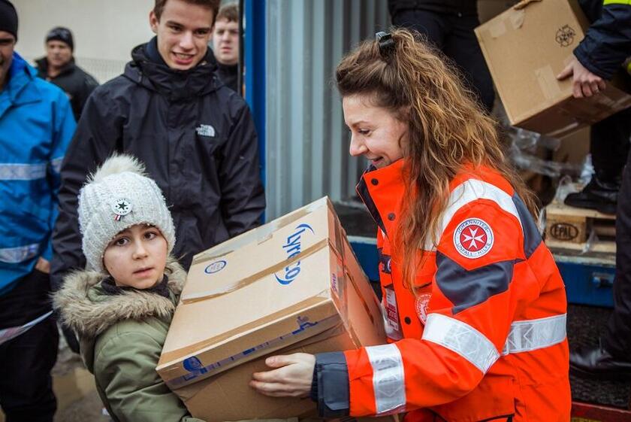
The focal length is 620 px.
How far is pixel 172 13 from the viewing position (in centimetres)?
254

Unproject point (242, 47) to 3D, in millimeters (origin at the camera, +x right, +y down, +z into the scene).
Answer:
(-382, -850, 3256)

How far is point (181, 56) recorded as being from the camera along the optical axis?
2.57 meters

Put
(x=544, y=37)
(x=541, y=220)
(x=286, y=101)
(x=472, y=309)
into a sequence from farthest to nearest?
(x=286, y=101) > (x=544, y=37) > (x=541, y=220) > (x=472, y=309)

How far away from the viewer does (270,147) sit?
3.36 metres

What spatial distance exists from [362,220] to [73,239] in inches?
65.6

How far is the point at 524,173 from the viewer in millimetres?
4109

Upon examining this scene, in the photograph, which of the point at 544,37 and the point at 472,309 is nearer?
the point at 472,309

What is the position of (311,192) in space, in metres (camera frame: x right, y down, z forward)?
(-0.02, -0.11, 3.77)

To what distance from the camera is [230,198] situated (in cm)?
270

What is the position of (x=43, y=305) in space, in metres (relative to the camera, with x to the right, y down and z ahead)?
(-1.27, 0.44, 2.93)

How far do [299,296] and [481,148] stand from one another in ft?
2.12

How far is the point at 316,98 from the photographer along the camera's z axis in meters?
3.66

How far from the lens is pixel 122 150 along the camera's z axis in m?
2.57

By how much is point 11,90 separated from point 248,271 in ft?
5.76

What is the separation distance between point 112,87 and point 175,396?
1.42 meters

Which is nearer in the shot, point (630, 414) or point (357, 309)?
point (357, 309)

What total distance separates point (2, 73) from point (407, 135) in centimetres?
206

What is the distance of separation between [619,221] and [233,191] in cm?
152

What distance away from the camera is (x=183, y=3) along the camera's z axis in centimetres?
254

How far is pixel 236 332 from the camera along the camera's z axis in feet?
4.77

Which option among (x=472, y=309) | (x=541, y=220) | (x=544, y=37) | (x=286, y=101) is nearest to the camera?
(x=472, y=309)

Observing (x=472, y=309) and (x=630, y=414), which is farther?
(x=630, y=414)
